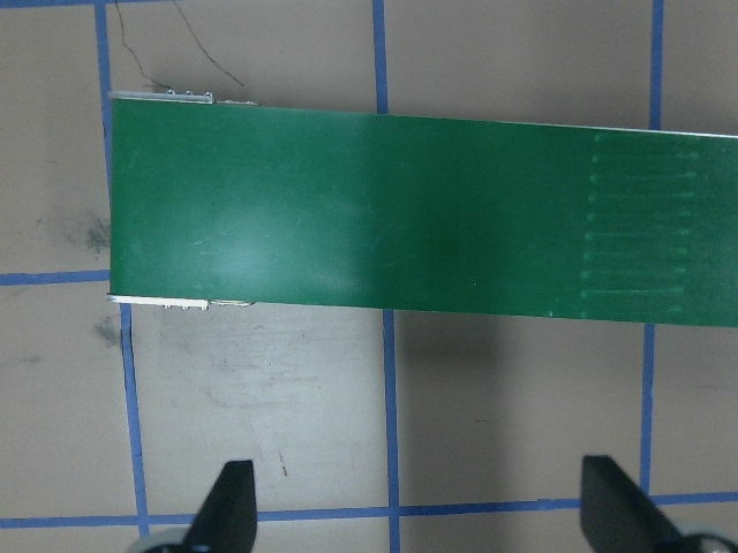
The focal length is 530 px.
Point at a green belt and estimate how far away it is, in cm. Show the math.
Pixel: (245, 202)
Edge pixels: (420, 309), (430, 119)
Apparent size = sqrt((430 - 420)**2 + (309 - 119)**2) = 190 px
True size ~ 14.7 cm
Depth = focal length * true size / apparent size = 530 * 14.7 / 190 = 41.0 cm
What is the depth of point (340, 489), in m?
0.513
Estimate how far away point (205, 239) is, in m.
0.416
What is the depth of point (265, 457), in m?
0.509
